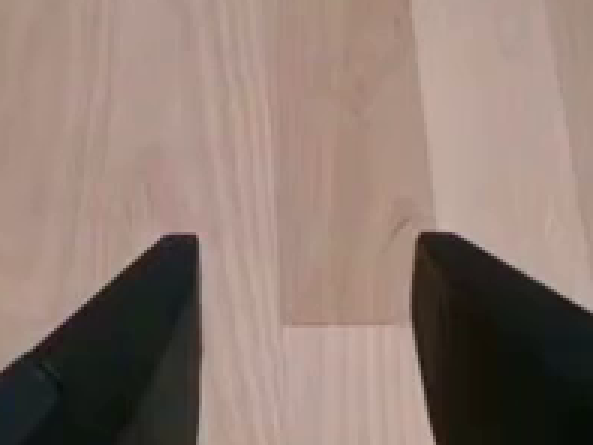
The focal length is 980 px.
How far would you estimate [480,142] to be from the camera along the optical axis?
0.944ft

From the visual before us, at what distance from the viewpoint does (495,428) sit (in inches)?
3.42

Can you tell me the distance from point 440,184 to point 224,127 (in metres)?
0.063

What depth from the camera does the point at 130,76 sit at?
26.4 cm

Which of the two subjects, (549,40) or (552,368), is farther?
(549,40)

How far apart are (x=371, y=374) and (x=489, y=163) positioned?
0.234 feet

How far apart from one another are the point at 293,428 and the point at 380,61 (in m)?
0.107

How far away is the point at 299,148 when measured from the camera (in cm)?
27.1

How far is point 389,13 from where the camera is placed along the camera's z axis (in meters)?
0.292

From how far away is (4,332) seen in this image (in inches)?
9.32

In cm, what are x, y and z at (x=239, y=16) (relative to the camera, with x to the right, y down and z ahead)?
(-1.7, -5.9, 27.8)

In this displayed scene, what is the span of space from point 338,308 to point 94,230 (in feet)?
0.218

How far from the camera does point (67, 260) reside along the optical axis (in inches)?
9.68

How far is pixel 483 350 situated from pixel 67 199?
0.179 m

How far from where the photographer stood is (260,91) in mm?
273

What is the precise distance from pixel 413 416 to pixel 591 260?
0.233 feet

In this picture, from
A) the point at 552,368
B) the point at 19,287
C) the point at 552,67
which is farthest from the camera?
the point at 552,67

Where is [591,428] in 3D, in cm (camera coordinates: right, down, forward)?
(2.0, 1.4, 7.1)

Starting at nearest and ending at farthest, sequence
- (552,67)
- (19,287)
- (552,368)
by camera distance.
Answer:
(552,368), (19,287), (552,67)

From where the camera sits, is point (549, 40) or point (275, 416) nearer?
point (275, 416)

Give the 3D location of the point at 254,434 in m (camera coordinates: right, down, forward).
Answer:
(-0.011, 0.051, 0.247)

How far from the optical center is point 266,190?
0.871 feet

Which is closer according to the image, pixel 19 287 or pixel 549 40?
pixel 19 287
